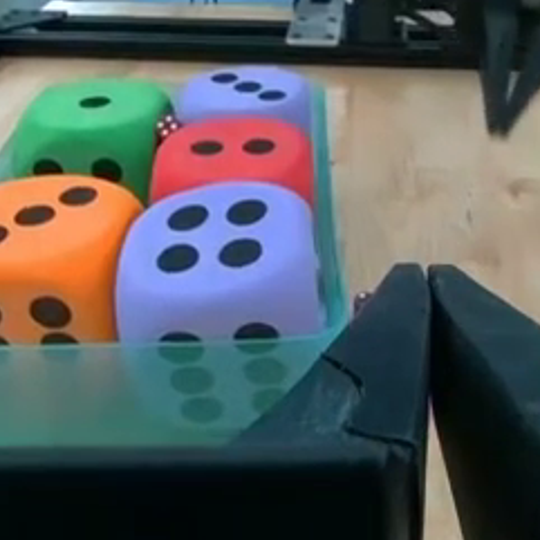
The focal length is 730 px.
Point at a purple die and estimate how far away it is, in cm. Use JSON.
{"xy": [252, 88], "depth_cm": 45.0}
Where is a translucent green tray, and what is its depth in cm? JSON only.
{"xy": [63, 393], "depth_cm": 28.2}
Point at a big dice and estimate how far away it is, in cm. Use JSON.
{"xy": [32, 236], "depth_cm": 30.4}
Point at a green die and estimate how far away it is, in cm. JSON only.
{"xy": [88, 122], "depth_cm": 40.3}
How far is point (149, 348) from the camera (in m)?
0.268
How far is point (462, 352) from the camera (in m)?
0.081
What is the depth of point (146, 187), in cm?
40.8
